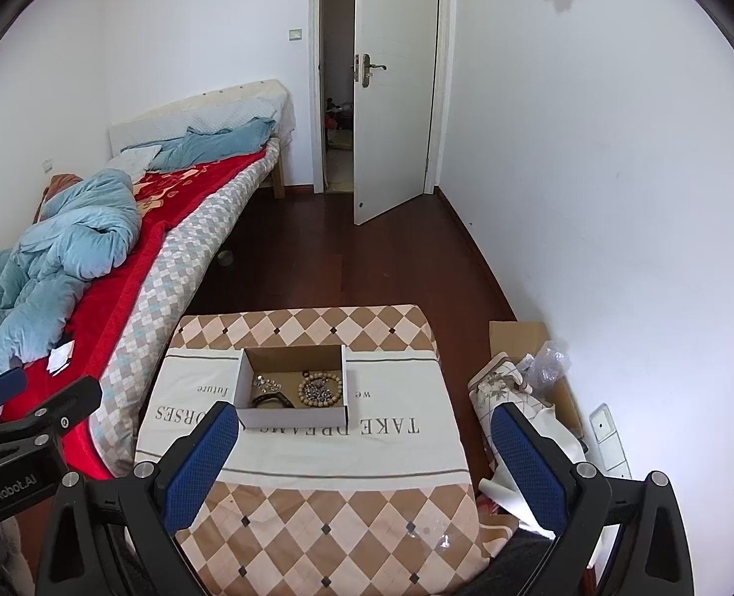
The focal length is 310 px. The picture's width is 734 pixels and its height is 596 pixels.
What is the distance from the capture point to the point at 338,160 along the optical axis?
118.20 inches

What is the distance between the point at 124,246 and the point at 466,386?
4.067ft

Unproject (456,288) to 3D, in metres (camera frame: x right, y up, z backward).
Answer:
(0.443, 0.049, -1.466)

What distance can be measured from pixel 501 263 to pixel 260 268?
1207 millimetres

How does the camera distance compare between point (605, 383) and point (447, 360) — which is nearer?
point (605, 383)

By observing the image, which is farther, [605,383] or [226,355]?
[605,383]

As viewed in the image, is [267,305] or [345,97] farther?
[345,97]

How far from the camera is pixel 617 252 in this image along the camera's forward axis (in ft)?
1.99

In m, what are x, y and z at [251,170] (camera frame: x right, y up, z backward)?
(-0.593, 0.669, -1.407)

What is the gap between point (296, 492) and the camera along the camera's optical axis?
1.243ft

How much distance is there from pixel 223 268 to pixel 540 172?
1582 millimetres

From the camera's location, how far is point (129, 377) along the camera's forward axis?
1.652 feet

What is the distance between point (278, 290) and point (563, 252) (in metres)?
1.22

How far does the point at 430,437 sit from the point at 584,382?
24.11 inches

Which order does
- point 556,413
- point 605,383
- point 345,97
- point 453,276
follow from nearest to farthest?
point 605,383 < point 556,413 < point 453,276 < point 345,97

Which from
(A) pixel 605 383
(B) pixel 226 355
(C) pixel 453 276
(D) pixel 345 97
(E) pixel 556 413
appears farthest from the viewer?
(D) pixel 345 97

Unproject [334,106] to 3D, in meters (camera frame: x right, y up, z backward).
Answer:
(-0.504, 3.038, -4.113)

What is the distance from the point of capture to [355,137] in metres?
1.51

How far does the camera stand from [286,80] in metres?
1.67

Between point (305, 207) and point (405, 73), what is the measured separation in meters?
1.17

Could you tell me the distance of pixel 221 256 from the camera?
1.54 metres

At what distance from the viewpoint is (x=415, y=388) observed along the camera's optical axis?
1.741 ft

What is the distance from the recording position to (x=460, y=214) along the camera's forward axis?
185.5 cm
